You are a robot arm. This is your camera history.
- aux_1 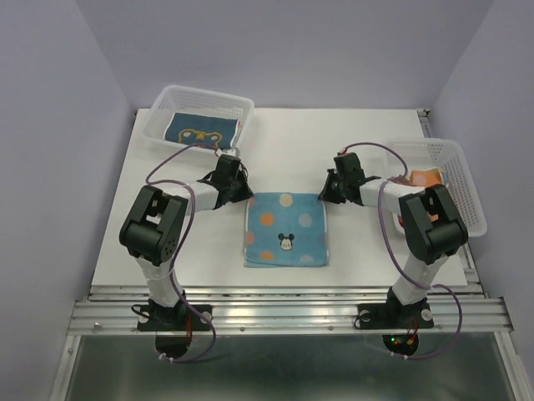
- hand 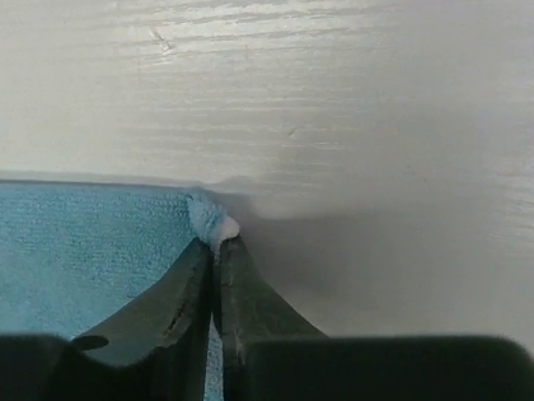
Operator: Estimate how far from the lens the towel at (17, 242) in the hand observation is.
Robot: 173 mm.
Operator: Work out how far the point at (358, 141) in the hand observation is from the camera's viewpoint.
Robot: 129 mm.
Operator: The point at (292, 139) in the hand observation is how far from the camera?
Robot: 134 mm.
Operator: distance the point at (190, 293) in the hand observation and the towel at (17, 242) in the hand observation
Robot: 104 mm.
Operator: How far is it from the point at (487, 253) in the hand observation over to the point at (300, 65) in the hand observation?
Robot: 66 mm.
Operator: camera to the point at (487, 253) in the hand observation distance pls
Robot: 128 mm.
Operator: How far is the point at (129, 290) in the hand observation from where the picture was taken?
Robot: 162 mm.
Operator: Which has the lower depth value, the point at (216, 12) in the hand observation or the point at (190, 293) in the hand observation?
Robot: The point at (190, 293) in the hand observation.
